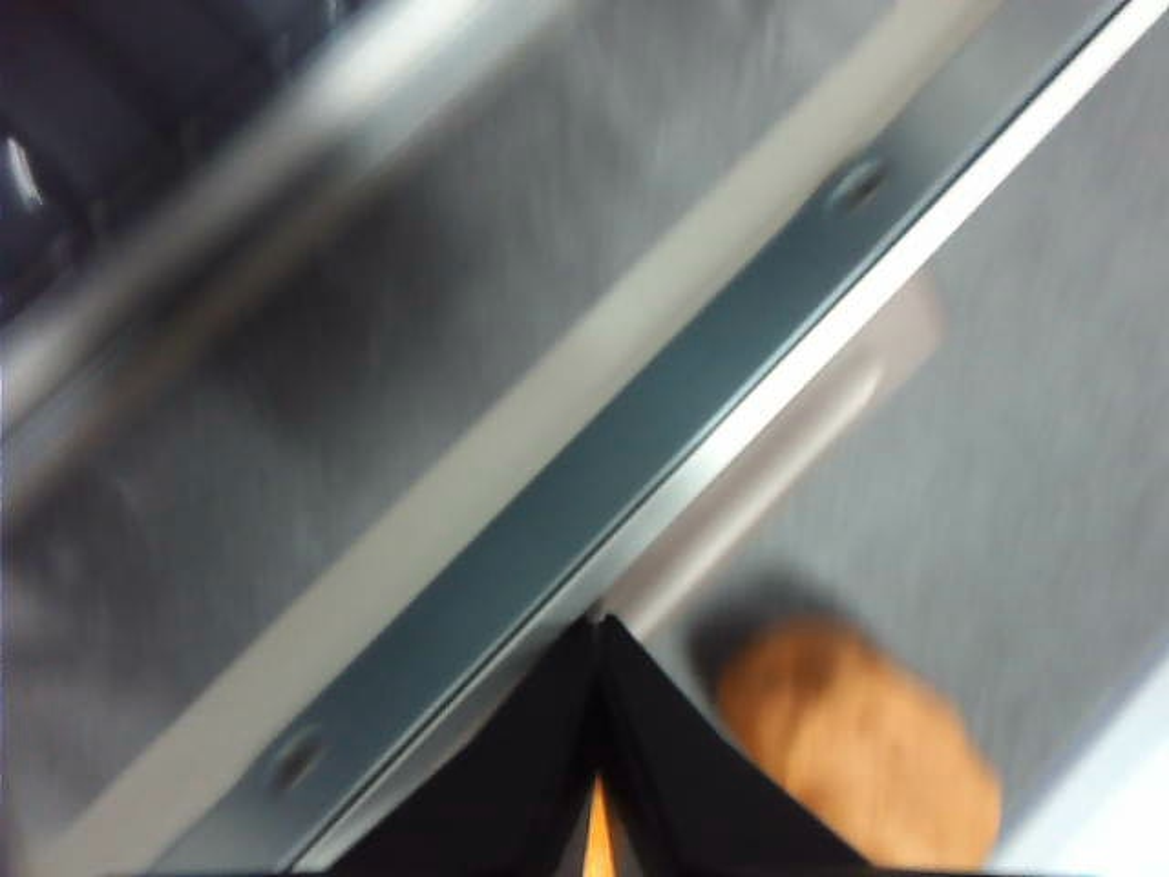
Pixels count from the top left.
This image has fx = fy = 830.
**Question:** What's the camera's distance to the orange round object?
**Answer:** About 0.232 meters

